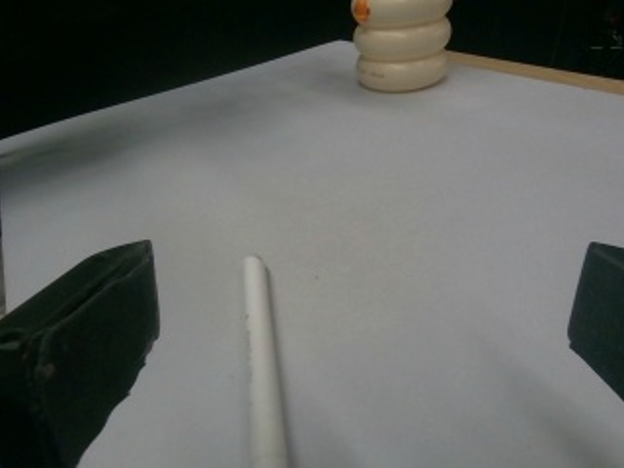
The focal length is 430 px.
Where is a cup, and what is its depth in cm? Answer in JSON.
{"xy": [400, 38], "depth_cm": 42.4}
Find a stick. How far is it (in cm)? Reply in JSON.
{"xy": [266, 371], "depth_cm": 17.8}
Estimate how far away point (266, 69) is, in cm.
59.8
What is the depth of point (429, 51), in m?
0.44
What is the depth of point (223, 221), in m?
0.29
